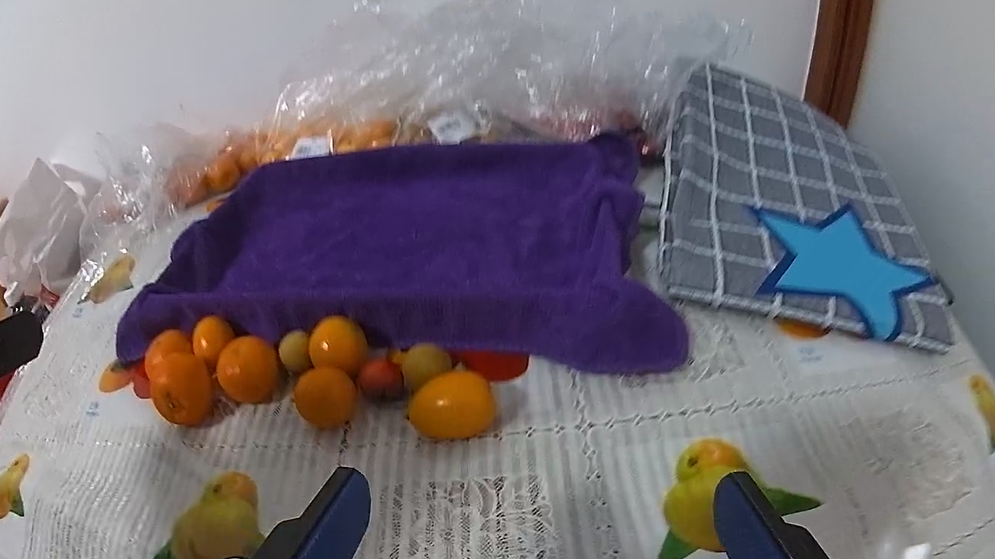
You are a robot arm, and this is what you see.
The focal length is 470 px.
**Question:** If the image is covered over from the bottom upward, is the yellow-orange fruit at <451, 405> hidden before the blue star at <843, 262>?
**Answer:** yes

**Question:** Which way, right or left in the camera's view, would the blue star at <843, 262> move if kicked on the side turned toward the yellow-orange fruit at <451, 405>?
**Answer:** right

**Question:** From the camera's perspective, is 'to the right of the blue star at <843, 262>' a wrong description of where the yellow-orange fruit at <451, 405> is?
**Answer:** yes

